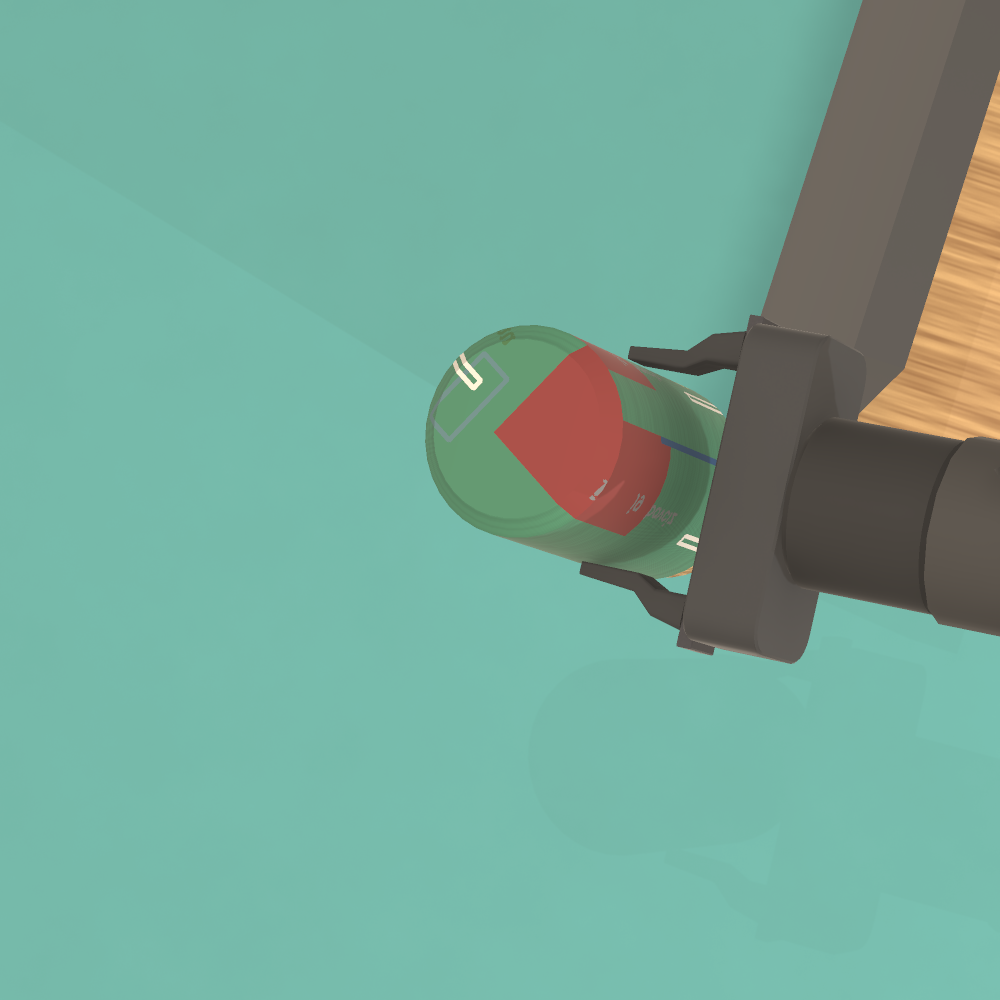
### Estimate depth: the jar at 574,451.
~1.35 metres

### Estimate depth: the spot at 822,345.
~1.37 metres

### Estimate depth: the spot at 533,550.
~2.37 metres

